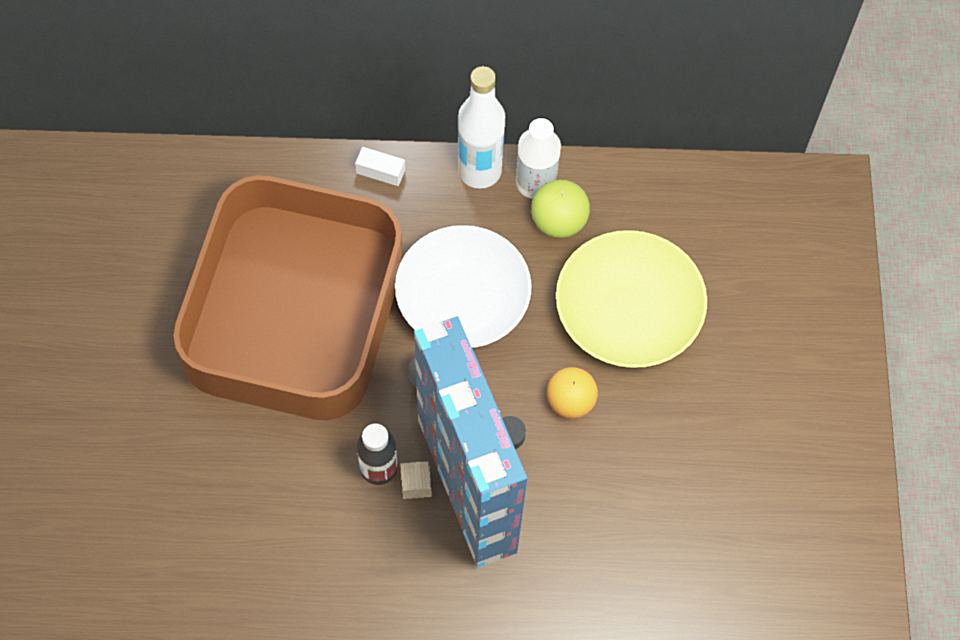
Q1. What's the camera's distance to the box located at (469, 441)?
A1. approx. 1.81 meters

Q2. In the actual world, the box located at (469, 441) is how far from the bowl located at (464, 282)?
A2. approx. 0.43 meters

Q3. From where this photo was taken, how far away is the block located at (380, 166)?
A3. approx. 2.24 meters

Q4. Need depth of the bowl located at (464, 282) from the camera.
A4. approx. 2.20 meters

